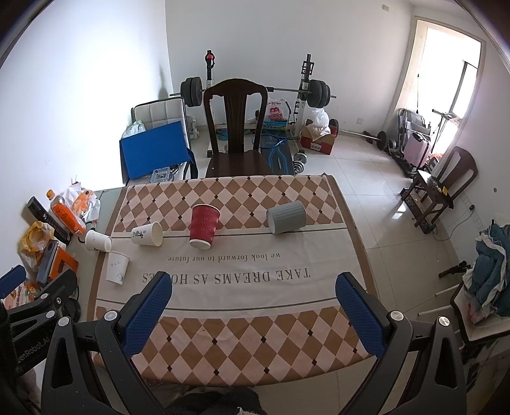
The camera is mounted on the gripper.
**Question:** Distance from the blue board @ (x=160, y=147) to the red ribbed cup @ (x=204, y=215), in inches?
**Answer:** It's about 34.7 in.

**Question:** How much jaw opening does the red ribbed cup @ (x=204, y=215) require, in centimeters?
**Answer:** Something like 7.3 cm.

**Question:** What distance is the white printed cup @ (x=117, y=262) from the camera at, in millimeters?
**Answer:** It's 457 mm away.

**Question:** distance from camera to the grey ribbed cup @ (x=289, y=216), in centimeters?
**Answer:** Depth: 55.5 cm.

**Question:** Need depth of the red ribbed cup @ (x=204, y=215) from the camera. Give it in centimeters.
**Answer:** About 54.4 cm.

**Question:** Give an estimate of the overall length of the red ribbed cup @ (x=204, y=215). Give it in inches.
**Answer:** I'd put the red ribbed cup @ (x=204, y=215) at 5.0 in.

